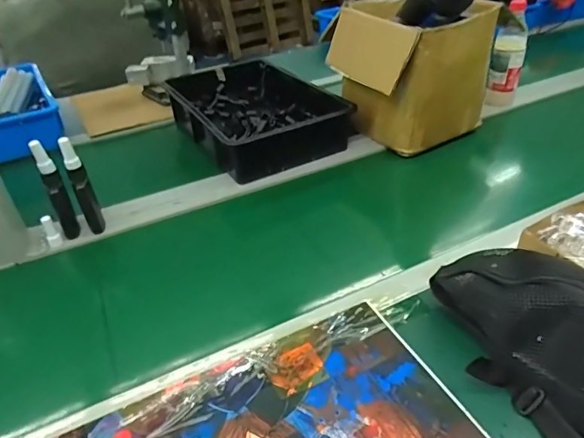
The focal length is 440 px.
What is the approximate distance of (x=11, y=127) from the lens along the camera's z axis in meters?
0.87

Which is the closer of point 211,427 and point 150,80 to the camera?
point 211,427

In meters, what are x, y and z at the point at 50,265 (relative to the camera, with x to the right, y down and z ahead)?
(-0.381, 0.073, 0.691)

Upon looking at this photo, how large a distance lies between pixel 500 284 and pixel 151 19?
0.98 metres

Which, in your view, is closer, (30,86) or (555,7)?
(30,86)

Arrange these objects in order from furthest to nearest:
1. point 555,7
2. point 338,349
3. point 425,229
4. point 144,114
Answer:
point 555,7 → point 144,114 → point 425,229 → point 338,349

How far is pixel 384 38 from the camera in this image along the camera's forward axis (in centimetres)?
74.1

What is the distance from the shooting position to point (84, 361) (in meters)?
0.79

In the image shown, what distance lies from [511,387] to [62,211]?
2.071ft

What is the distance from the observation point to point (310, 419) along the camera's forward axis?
430 millimetres

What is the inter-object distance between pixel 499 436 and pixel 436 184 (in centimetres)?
58.5

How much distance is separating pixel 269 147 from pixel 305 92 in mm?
216

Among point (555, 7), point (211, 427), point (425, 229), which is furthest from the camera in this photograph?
point (555, 7)

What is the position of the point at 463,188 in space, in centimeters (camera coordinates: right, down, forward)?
(36.4, -6.5, 93.4)

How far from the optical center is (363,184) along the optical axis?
0.87 m

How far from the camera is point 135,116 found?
1.18 meters

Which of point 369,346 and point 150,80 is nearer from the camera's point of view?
point 369,346

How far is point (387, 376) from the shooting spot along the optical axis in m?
0.47

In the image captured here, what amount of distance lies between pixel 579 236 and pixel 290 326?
1.308 feet

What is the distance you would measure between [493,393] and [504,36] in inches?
31.37

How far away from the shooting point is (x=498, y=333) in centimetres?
45.9

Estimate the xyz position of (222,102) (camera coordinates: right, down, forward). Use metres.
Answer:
(-0.168, -0.281, 1.063)

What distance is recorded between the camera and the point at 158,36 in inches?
43.64
